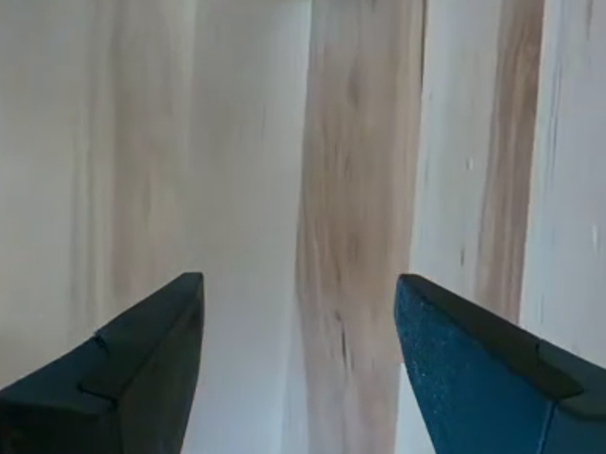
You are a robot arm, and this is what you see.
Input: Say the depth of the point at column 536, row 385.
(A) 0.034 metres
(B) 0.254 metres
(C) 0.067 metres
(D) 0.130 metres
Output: C
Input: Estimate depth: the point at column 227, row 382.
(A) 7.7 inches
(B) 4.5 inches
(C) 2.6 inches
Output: A
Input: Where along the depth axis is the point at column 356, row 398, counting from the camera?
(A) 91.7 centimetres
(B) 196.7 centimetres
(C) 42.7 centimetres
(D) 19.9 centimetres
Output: D
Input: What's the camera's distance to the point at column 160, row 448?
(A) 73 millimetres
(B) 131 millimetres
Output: A
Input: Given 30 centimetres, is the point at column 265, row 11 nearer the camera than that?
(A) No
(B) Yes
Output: B
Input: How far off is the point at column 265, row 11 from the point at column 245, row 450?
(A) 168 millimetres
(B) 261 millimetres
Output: A
